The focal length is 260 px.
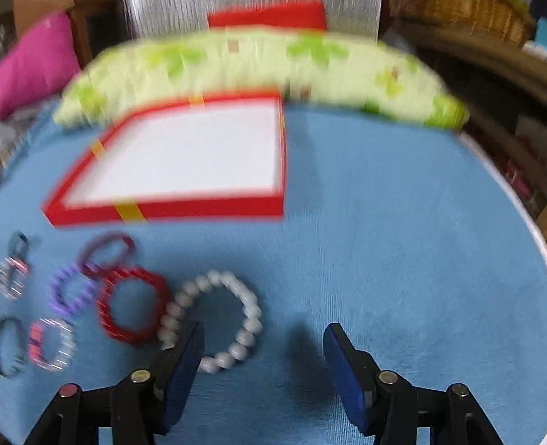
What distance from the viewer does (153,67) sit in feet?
1.206

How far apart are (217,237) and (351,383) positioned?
15.9 centimetres

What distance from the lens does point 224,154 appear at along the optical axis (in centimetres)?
29.2

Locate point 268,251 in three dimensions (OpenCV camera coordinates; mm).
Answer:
(-4, 22, 198)

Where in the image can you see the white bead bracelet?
[215, 321]

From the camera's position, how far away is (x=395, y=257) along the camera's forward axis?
19.7 cm

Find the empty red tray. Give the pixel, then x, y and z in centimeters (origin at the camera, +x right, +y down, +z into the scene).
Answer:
(173, 210), at (-8.5, -1.2, 20.9)

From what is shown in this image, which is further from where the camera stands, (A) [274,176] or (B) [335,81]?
(B) [335,81]

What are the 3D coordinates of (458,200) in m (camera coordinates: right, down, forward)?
(0.228, -0.036, 0.261)

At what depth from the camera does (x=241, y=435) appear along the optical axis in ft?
0.359

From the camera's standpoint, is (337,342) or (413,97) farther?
(413,97)

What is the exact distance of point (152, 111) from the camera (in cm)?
39.4

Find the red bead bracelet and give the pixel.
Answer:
(130, 305)

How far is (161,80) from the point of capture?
37.4 centimetres

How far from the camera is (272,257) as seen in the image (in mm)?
194

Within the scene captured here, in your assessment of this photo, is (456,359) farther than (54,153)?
No

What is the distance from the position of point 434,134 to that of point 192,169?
422 millimetres

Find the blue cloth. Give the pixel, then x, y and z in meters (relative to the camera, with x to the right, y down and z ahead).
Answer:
[383,256], at (0.090, 0.025, 0.197)

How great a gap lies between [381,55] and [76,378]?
596mm

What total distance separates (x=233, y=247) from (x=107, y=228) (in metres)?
0.134

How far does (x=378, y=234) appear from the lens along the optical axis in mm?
213
